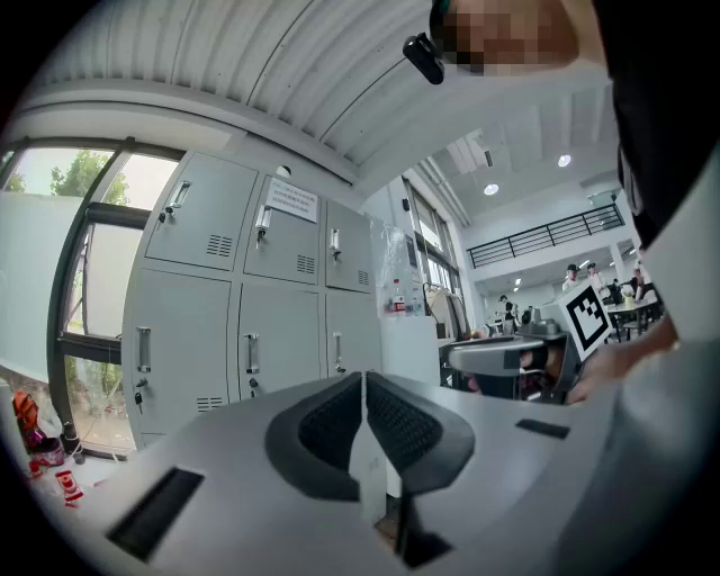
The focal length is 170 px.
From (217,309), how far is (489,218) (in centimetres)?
745.3

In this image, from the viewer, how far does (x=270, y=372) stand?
42.7cm

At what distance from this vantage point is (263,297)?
0.471 meters

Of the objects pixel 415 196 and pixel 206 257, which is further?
pixel 415 196

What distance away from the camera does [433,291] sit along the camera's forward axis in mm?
2255

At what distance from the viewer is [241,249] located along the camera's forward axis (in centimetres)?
45.0

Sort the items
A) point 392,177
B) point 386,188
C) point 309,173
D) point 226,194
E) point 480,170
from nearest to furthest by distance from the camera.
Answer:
point 226,194 → point 309,173 → point 392,177 → point 386,188 → point 480,170

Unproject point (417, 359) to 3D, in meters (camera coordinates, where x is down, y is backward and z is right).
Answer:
(0.407, -0.898, 0.322)

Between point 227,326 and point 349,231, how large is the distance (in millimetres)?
645

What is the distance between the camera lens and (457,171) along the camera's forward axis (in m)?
4.094

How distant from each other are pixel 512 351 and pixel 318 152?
73.11 inches

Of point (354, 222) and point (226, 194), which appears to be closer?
point (226, 194)

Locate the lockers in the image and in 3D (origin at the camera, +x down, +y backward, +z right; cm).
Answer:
(260, 325), at (10.9, -44.4, -29.2)

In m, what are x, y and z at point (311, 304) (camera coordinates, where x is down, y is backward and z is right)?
(0.057, -0.579, -0.176)

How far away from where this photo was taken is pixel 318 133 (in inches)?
49.56

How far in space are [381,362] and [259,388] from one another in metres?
0.528

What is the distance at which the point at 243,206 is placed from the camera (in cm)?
47.2

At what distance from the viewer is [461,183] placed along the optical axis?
4498 mm
